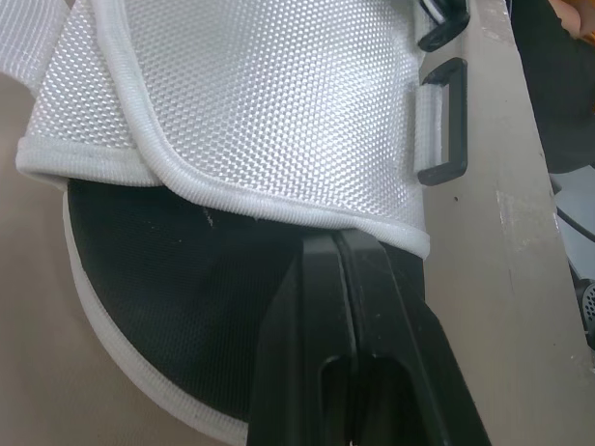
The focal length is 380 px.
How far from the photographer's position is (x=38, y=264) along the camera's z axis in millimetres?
105

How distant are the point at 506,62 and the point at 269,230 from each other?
0.232 m

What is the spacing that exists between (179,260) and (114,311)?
0.059 feet

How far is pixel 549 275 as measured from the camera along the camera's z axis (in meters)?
0.152

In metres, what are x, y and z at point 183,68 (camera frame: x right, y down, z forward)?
(-0.028, -0.038, 0.093)

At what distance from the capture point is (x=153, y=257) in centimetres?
8.9

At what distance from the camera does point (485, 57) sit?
0.239 m

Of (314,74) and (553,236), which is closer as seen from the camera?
(314,74)

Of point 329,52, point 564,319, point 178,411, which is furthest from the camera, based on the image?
point 564,319

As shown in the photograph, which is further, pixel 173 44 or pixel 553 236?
pixel 553 236

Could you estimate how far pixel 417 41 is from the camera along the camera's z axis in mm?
128

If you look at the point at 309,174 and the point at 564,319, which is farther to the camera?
the point at 564,319

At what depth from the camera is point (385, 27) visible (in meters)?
0.121

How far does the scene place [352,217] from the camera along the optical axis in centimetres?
9.7

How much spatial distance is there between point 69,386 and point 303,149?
3.29 inches

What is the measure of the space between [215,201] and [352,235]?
0.032 meters

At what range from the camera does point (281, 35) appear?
10.3cm

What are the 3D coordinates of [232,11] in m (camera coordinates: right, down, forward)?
(-0.017, -0.056, 0.100)

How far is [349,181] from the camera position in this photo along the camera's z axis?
10.1cm

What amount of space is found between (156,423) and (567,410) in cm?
12.7

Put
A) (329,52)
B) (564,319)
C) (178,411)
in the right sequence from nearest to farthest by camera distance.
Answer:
(178,411), (329,52), (564,319)

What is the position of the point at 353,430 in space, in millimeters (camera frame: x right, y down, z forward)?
(9, 34, 61)
